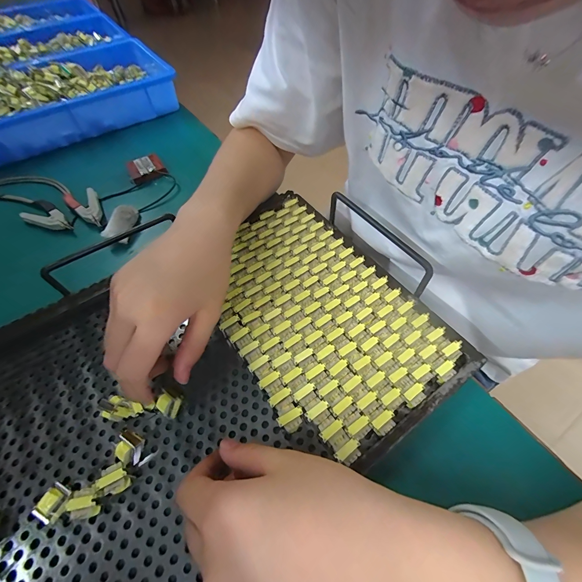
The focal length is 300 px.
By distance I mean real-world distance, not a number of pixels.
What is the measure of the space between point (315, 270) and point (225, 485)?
201 mm

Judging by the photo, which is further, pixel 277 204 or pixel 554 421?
pixel 554 421

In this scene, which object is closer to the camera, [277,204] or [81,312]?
[81,312]

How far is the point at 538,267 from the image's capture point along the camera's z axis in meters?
0.21

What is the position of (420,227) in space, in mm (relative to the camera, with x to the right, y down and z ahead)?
(127, -63, 291)

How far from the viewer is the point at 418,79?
0.694 feet

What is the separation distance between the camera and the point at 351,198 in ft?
1.21

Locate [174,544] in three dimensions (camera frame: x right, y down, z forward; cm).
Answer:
(-7.7, 16.8, 19.6)

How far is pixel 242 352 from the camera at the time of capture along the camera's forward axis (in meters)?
0.26

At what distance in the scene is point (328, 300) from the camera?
281 millimetres

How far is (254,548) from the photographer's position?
0.427 feet

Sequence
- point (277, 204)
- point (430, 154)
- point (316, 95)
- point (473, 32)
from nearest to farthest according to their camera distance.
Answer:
point (473, 32), point (430, 154), point (316, 95), point (277, 204)

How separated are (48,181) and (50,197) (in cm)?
2.6

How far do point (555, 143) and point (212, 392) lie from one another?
0.992 ft

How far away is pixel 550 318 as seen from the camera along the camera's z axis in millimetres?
257

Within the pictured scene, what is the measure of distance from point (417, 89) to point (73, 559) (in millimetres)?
398

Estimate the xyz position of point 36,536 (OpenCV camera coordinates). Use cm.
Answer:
(-17.2, 16.6, 20.1)

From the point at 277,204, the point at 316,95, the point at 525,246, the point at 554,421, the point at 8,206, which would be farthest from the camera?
the point at 554,421

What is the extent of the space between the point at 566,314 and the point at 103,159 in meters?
0.67

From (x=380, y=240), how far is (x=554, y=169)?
0.18 meters

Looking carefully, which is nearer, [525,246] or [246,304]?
[525,246]

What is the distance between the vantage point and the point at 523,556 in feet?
0.39

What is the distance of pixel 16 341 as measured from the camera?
0.911 feet
